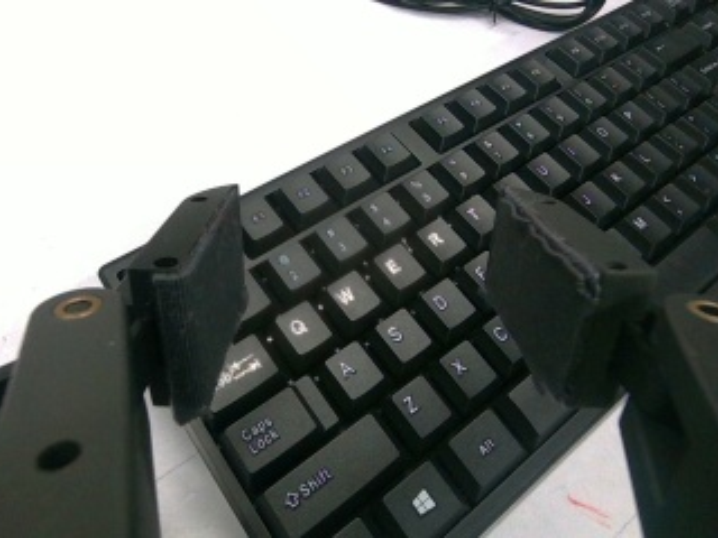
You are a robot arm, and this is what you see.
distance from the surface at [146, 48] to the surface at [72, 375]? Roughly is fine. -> Roughly 21 centimeters in a straight line.
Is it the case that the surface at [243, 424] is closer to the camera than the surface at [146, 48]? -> yes
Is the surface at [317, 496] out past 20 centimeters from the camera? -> no
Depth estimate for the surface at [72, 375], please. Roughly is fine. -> I'd estimate 6 centimeters.
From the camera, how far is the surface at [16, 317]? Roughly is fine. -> Approximately 15 centimeters.
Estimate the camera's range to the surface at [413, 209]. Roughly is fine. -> I'd estimate 17 centimeters.
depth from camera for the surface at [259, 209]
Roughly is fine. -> About 16 centimeters from the camera.
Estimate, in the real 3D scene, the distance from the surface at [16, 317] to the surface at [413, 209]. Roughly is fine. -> About 14 centimeters apart.
